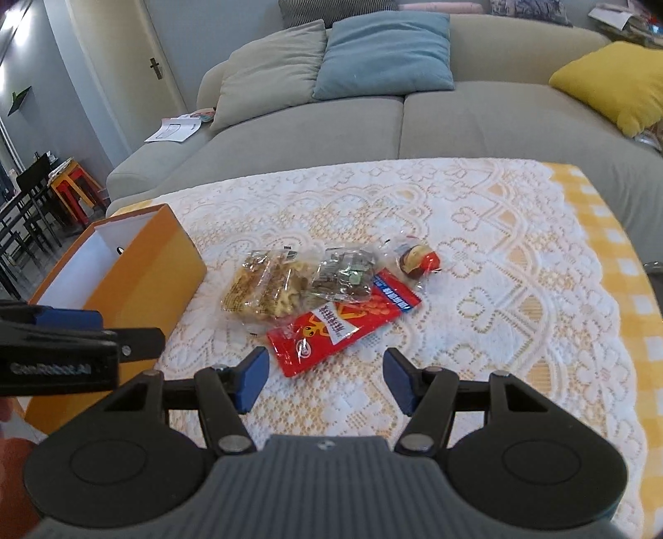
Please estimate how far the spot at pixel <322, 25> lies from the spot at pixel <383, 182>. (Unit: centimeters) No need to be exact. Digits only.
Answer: 94
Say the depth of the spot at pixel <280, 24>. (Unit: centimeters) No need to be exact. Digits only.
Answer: 106
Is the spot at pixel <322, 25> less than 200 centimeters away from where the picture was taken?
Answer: yes
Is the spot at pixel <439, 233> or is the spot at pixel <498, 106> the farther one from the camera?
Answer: spot at pixel <498, 106>
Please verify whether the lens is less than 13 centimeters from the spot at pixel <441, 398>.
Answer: yes
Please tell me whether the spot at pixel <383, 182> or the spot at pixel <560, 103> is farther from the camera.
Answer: spot at pixel <560, 103>
